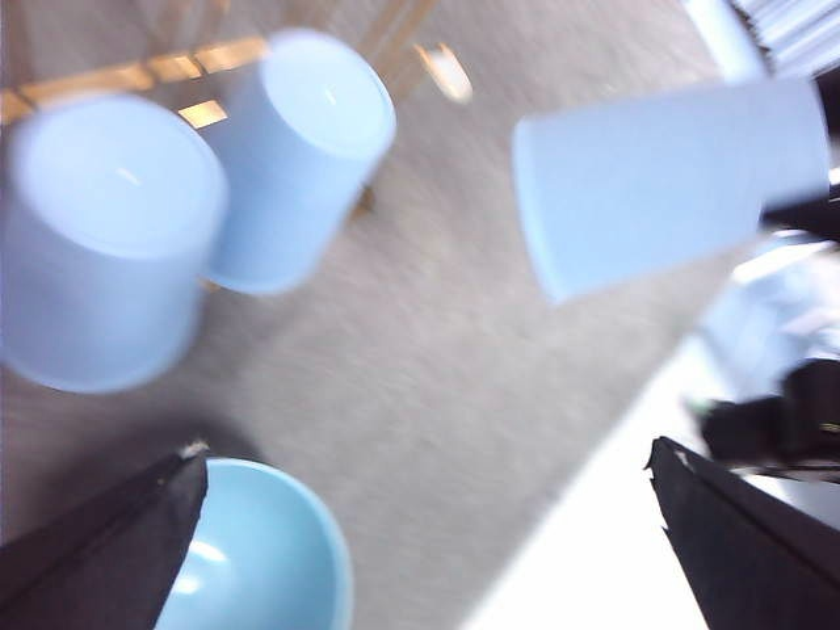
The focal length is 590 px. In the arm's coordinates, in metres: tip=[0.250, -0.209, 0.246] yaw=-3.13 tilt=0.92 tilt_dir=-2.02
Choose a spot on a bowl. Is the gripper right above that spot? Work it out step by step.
Bowl: at (264, 553)
Going straight down, the gripper lands at: (215, 539)
Gap right in the picture ≈ 0.023 m
Gap up in the picture ≈ -0.006 m
Picture right, in the arm's axes = (cos(yaw), sin(yaw)) = (cos(-3.13), sin(-3.13)) = (-1.000, -0.012)
Picture up, in the arm's axes = (-sin(yaw), cos(yaw)) = (0.012, -1.000)
Move = gap right × picture right + gap up × picture up = 0.023 × (-1.000, -0.012) + (-0.006) × (0.012, -1.000) = (-0.023, 0.006) m
New position = tip + move = (0.250, -0.209) + (-0.023, 0.006) = (0.227, -0.203) m
Length of the move = √((-0.023)² + 0.006²) = 0.024 m
Lined up (within 0.02 m)? 0.024 ≥ 0.02, so no
